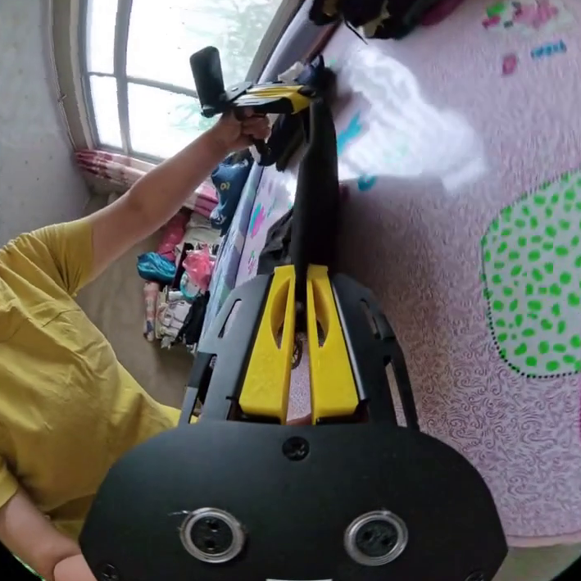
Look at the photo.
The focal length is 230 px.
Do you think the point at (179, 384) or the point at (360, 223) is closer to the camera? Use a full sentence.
Comparing the point at (179, 384) and the point at (360, 223), the smaller distance from the camera belongs to the point at (360, 223).
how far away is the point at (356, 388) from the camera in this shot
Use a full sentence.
Judging by eye, the point at (356, 388) is 6.7 centimeters from the camera.
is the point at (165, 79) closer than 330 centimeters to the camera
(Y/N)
Y
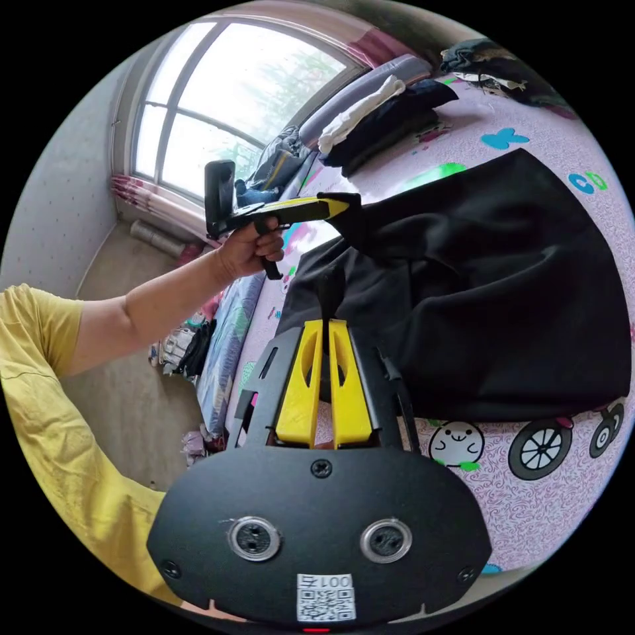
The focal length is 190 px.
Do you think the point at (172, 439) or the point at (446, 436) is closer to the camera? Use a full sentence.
Comparing the point at (172, 439) and the point at (446, 436), the smaller distance from the camera belongs to the point at (446, 436).
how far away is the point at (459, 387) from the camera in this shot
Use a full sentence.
Judging by eye, the point at (459, 387) is 12.2 centimeters from the camera.
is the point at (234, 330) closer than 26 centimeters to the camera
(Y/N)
N
